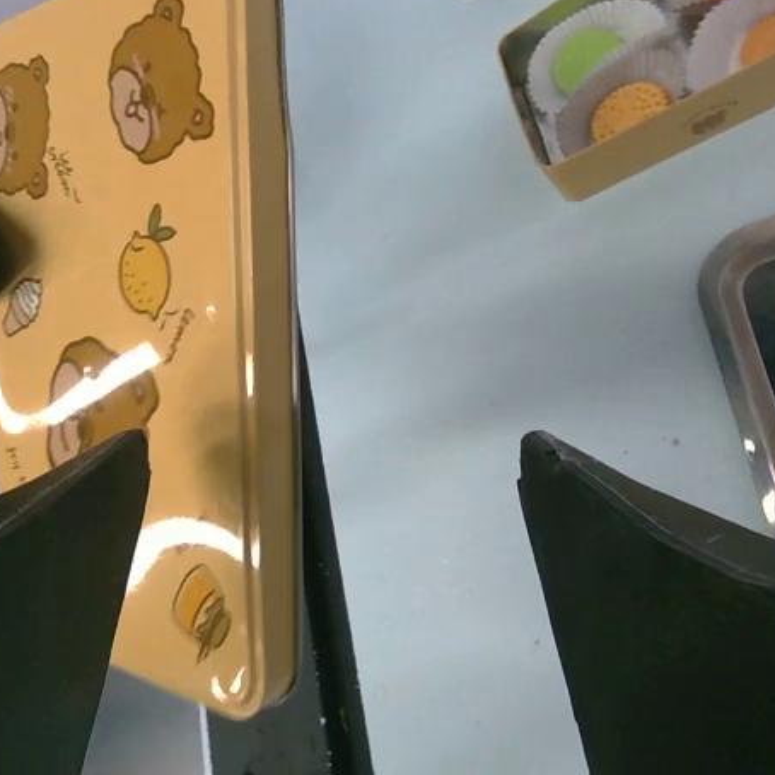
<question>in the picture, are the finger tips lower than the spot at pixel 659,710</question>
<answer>No.</answer>
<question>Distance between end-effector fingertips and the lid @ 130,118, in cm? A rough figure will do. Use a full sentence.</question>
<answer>The Euclidean distance from the gripper fingertips to the lid @ 130,118 is 10 cm.</answer>
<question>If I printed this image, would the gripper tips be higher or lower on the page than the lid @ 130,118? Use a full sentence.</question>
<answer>The gripper tips are lower in the image.</answer>
